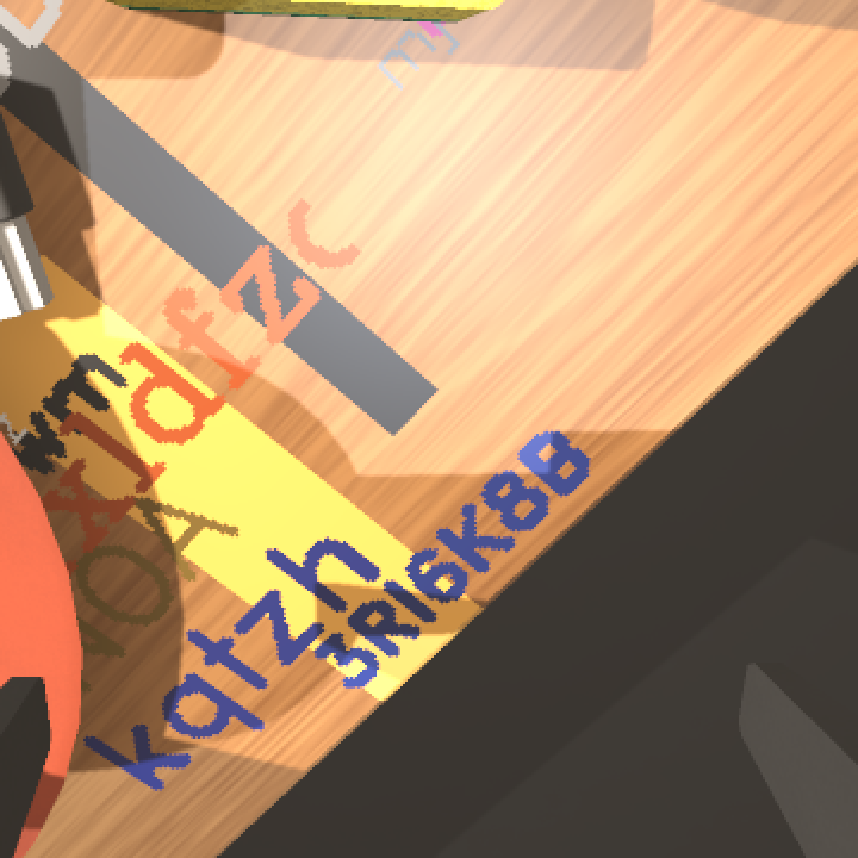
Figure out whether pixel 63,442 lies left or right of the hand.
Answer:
Confirmed: left.
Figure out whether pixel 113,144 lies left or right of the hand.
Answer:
Confirmed: left.
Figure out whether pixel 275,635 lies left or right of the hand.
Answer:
Confirmed: left.
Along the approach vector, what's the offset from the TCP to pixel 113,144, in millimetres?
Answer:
That'd be 47 millimetres.
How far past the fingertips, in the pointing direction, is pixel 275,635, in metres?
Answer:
Pixel 275,635 is 0.050 metres ahead.
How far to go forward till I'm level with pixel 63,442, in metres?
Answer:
I'd say 0.048 metres.
